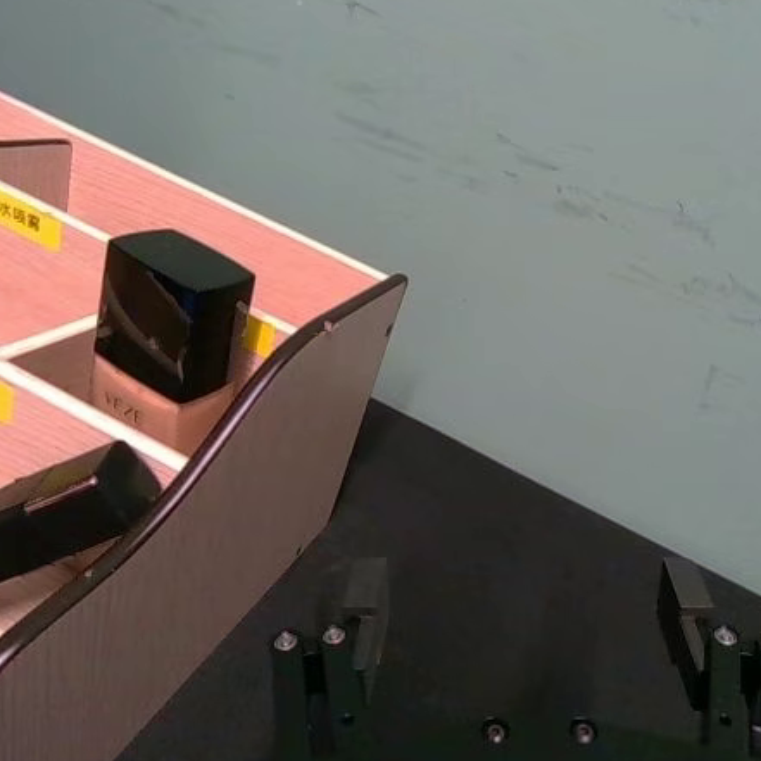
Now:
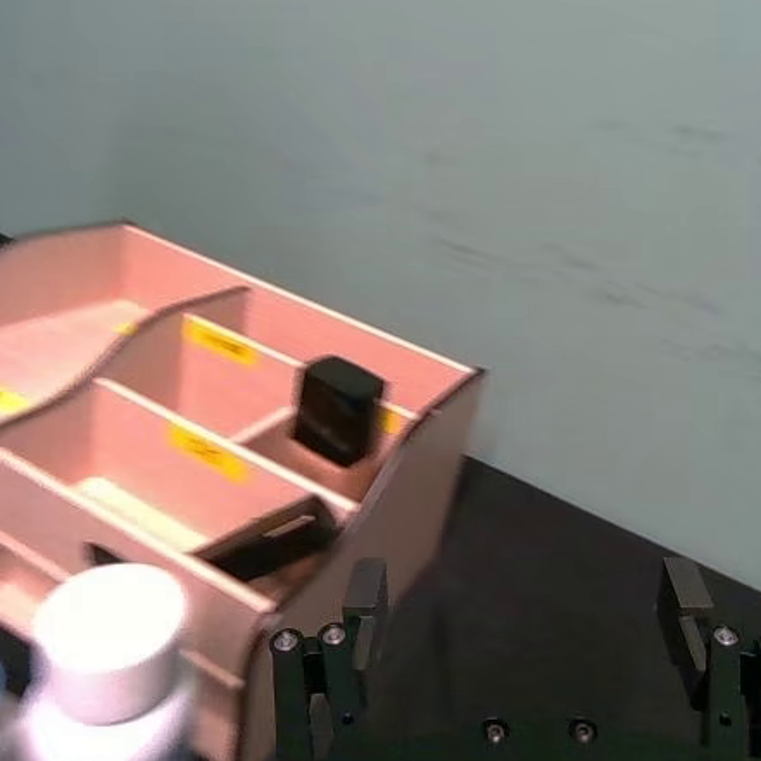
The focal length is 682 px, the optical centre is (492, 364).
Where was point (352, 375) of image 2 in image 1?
[196, 258]
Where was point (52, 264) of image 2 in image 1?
out of view
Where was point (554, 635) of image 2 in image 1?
[481, 639]
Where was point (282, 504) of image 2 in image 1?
[67, 458]
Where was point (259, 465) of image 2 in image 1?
[36, 393]
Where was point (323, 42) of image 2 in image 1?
out of view
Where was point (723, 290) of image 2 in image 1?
[715, 205]
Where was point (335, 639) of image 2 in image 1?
on the gripper
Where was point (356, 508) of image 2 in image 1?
[186, 467]
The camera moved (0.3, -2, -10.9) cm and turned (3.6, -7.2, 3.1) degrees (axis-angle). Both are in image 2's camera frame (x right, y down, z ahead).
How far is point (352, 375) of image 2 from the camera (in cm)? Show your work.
Same point in image 1: (196, 258)
Lens distortion: small
Corrected for the turn = (196, 258) rotated by (-3.6, 7.2, -3.1) degrees = (291, 318)
Disparity in x = 291 − 352 = -61 px
Pixels from centre = 291 − 492 = -201 px
Depth = (focal length × move right − pixels from centre × move ahead) ÷ disparity = (682 × 0.3 − (-201) × (-10.9)) ÷ (-61) = (204.6 − 2190.9) ÷ (-61) = -1986.3 ÷ (-61) = 32.6 cm
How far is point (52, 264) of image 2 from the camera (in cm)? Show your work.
Same point in image 1: out of view, so can't triangulate
Depth by eye ≈ 41.9 cm
